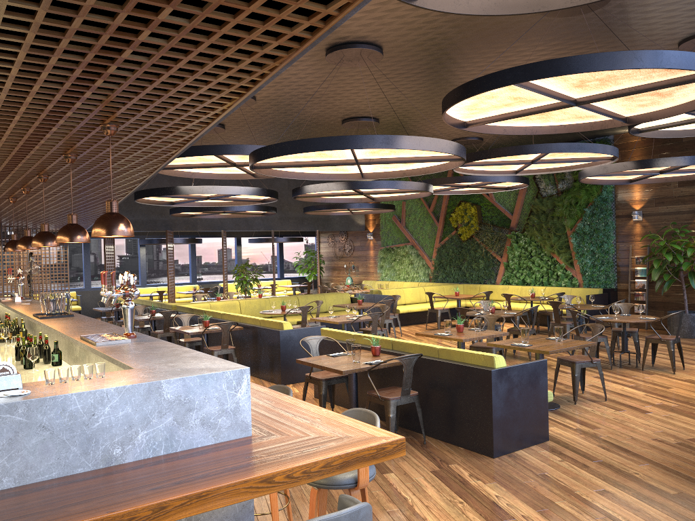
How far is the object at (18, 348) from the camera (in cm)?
580.0
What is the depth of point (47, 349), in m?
5.553
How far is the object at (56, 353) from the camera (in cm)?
546.8
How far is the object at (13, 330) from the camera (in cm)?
710.2
